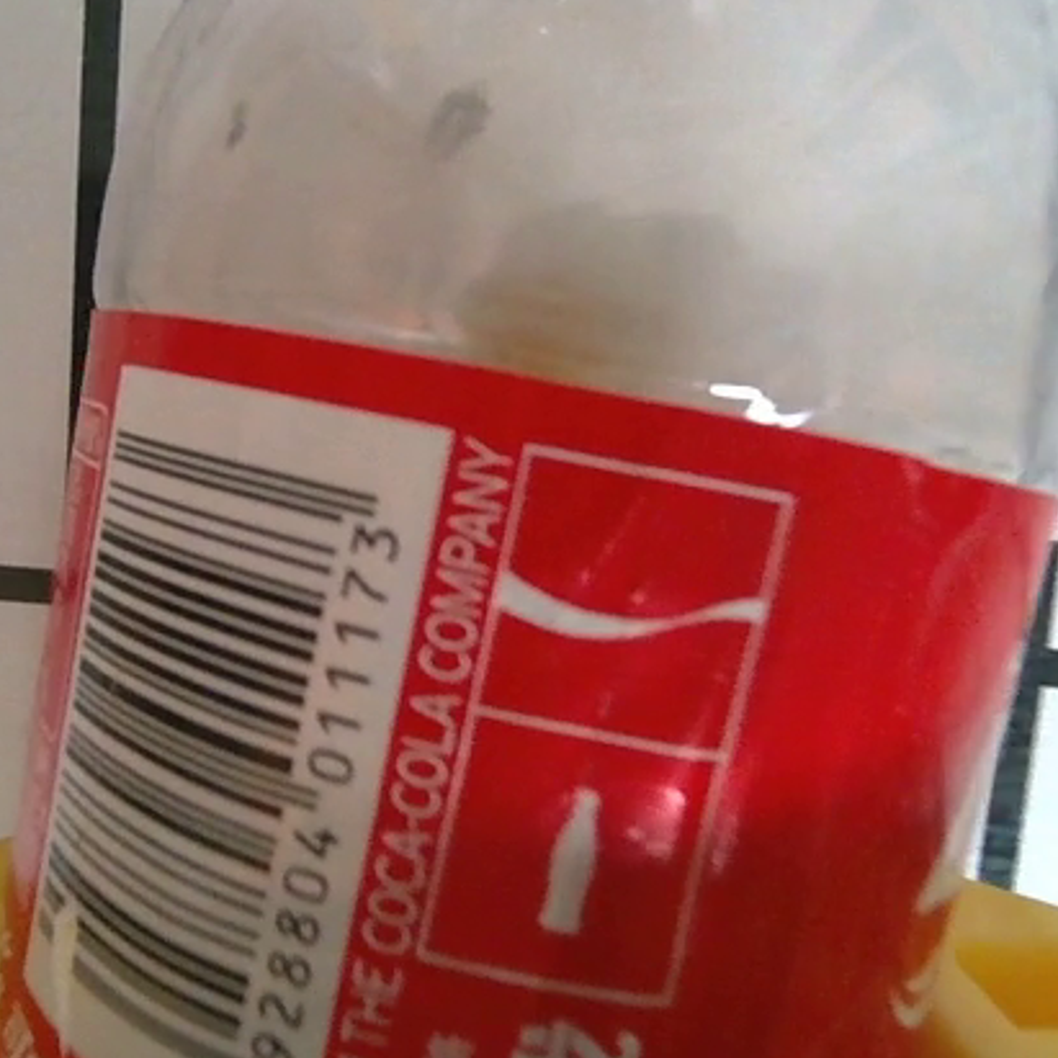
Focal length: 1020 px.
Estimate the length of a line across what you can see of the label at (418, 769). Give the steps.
Real span ≈ 5.6 cm
Opposite edges: (39, 713), (966, 851)
Apparent span = √((966 - 39)² + (851 - 713)²) = 937 px
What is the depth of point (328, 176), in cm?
10.1
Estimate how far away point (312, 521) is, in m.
0.053
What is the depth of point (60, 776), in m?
0.062
